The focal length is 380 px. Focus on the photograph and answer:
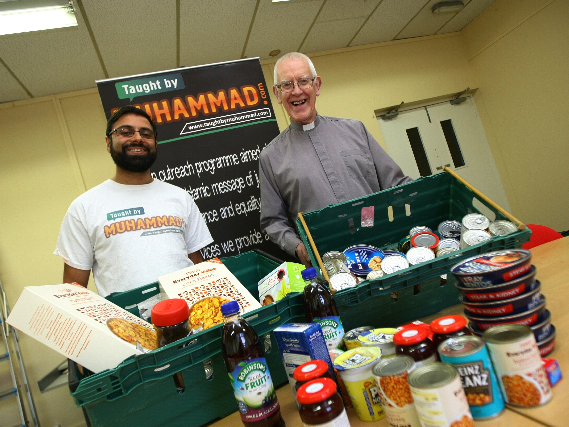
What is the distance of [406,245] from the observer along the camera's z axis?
1499mm

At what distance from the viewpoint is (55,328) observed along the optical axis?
953 millimetres

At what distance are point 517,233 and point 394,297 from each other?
42 centimetres

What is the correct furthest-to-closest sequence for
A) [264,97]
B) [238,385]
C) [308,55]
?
1. [308,55]
2. [264,97]
3. [238,385]

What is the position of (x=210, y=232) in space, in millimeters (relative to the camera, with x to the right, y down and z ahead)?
(-528, 137, 2714)

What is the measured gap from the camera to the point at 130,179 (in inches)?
76.9

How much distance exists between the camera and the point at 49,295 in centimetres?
102

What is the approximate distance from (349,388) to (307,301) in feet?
0.83

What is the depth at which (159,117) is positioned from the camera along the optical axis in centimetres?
259

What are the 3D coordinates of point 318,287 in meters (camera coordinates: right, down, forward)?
(0.09, 0.19, 0.97)

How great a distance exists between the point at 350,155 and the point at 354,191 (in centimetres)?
21

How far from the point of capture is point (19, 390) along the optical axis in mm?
3288

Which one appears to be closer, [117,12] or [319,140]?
[319,140]

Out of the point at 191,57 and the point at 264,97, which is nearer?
the point at 264,97

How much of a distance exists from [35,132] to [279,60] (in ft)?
9.46

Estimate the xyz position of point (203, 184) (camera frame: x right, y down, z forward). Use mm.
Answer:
(-573, -204, 2707)

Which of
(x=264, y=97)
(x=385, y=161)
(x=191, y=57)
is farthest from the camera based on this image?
(x=191, y=57)

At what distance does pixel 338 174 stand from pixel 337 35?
9.33 ft

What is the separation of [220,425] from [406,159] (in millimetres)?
4440

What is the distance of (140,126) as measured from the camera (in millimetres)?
1962

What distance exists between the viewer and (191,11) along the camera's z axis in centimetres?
309

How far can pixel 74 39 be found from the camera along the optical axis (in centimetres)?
306

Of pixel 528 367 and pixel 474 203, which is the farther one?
pixel 474 203
